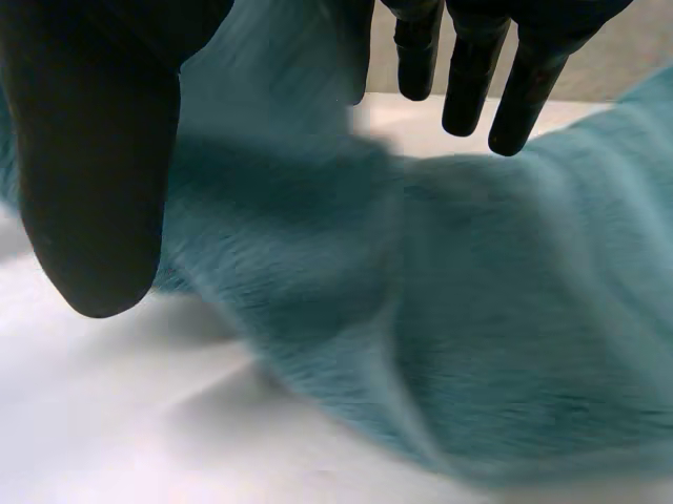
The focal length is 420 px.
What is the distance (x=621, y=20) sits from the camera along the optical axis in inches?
19.23

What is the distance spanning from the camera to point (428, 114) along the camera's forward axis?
24.25 inches

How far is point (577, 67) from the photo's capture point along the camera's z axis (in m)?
0.54

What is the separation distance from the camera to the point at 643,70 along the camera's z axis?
49.2 cm
